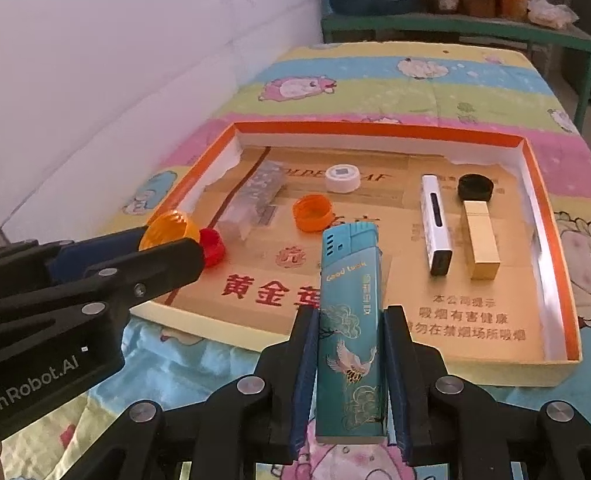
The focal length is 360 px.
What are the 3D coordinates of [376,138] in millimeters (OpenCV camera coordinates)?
(77, -98, 331)

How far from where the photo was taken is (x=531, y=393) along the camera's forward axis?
0.155m

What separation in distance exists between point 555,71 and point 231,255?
238.7cm

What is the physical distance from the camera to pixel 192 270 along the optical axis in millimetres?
147

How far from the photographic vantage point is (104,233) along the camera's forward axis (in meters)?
0.333

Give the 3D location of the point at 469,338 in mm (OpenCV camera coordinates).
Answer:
(100, 59, 189)

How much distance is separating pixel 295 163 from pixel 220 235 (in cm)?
11.9

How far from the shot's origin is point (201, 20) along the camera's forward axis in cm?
44.4

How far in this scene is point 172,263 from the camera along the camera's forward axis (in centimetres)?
13.7

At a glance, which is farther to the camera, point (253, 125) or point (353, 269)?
point (253, 125)

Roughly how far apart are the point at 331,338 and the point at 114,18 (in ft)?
1.300

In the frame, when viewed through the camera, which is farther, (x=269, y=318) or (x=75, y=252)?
(x=269, y=318)

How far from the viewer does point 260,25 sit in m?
0.596

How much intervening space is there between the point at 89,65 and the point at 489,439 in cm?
41.0

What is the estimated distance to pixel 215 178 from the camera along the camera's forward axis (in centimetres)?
35.3

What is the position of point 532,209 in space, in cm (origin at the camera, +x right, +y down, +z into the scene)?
(18.4, -2.3, 23.8)

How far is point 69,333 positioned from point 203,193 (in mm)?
275

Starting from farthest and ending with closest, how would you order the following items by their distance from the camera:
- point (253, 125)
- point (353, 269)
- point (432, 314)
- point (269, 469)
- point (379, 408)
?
point (253, 125) > point (432, 314) > point (269, 469) > point (353, 269) > point (379, 408)

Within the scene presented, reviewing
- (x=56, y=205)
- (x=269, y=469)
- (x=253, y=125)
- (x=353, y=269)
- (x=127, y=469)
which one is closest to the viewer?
(x=127, y=469)

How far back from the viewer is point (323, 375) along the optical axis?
109 mm

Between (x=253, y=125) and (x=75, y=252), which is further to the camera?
(x=253, y=125)

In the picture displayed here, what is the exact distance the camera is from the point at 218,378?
0.669 ft

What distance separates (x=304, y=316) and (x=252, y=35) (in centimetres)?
61.4
